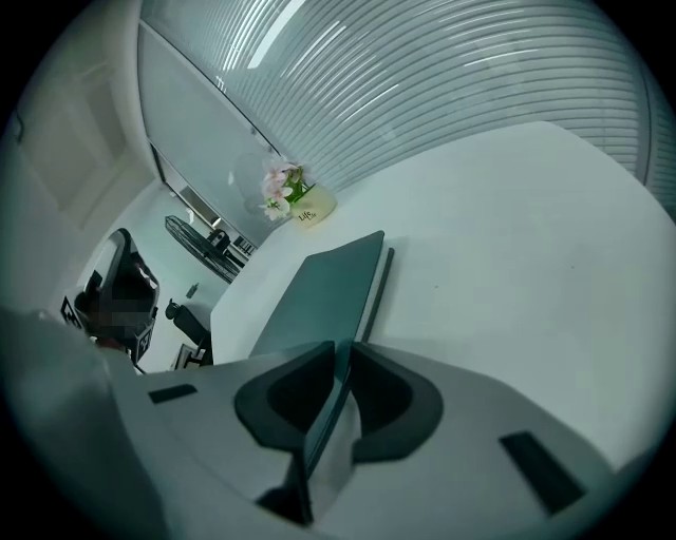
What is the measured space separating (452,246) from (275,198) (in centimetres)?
33.1

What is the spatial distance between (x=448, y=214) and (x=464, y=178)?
0.078 metres

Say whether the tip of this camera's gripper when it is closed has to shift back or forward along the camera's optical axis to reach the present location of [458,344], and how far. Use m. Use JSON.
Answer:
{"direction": "back", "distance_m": 0.027}

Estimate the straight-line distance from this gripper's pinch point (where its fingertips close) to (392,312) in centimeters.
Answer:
5.5

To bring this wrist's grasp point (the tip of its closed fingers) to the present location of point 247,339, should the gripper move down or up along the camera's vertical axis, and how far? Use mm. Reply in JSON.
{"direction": "down", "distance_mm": 88}

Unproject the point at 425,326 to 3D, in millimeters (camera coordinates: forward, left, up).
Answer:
(101, -60, -44)

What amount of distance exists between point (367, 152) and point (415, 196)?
0.923ft

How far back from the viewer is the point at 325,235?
1.053 feet

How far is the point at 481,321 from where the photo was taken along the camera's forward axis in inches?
3.07

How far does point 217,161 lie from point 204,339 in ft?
5.068

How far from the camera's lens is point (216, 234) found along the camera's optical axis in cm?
92.7

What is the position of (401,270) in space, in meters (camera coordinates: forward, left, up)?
(0.147, -0.059, -0.005)

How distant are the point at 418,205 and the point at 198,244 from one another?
127.7 cm

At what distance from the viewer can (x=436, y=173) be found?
0.213 metres

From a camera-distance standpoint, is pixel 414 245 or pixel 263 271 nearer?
pixel 414 245

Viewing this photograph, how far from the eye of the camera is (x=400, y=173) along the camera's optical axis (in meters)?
0.293

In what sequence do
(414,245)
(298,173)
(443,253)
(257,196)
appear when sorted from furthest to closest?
(257,196) > (298,173) > (414,245) > (443,253)

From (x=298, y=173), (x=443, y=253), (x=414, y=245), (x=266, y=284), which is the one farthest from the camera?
(x=266, y=284)

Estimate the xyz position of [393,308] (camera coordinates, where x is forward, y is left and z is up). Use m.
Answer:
(0.128, -0.044, -0.037)

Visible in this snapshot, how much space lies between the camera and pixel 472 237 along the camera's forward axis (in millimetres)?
114

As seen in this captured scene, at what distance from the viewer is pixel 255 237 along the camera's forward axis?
1223 mm

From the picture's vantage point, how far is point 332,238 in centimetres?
29.1

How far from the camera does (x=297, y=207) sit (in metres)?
0.371

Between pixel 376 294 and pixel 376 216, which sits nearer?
pixel 376 294

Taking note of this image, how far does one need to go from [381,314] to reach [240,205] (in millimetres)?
1125

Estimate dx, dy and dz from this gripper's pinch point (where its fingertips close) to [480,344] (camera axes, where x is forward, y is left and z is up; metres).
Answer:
(-0.035, -0.090, 0.005)

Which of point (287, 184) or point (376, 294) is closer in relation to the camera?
point (376, 294)
